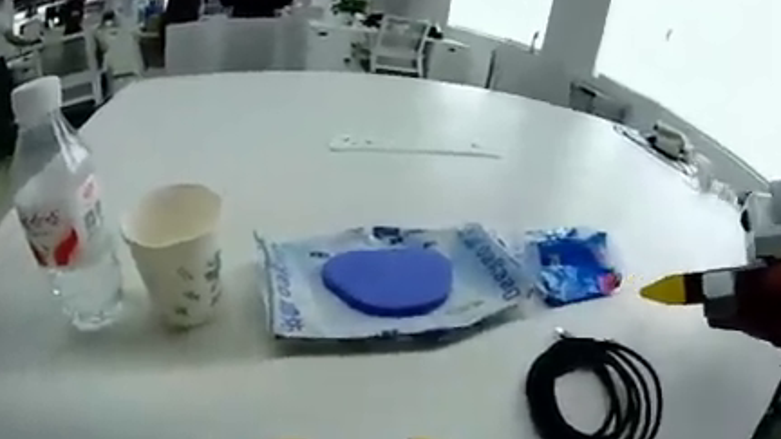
Depth-wise, which is further back, the cream paper cup or the large round white table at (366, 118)?
=> The large round white table
Depth to the small blue foil packet, please. Use meters.
=> ~0.360m
Would you mind estimating how wide the blue disc is in meters?
=> ~0.103m
